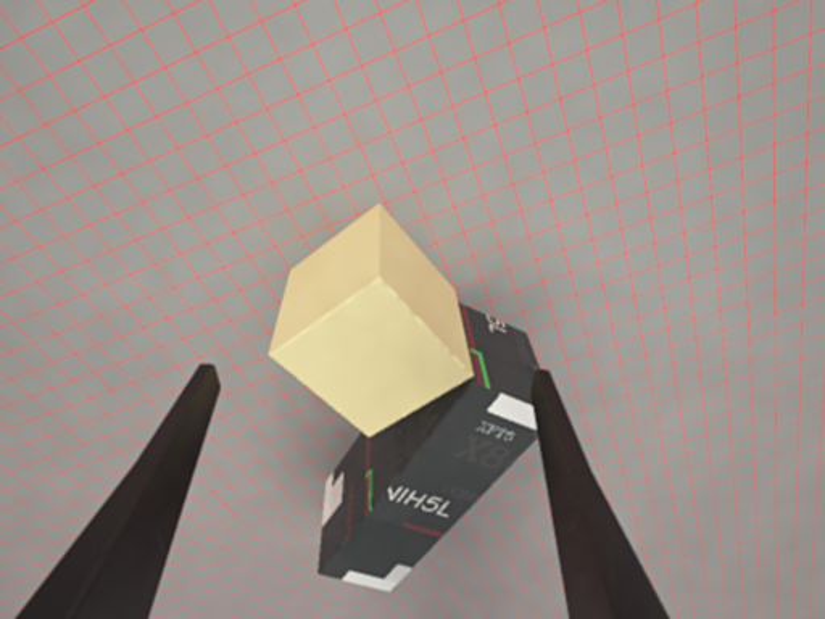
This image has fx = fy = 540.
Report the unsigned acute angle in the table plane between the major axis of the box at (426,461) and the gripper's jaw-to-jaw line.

About 62°

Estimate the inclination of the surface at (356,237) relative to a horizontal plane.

About 90°

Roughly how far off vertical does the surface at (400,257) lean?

About 0°

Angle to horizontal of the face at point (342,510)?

About 90°

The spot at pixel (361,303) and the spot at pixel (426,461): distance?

About 3.3 inches

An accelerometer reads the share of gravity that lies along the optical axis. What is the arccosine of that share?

About 34°

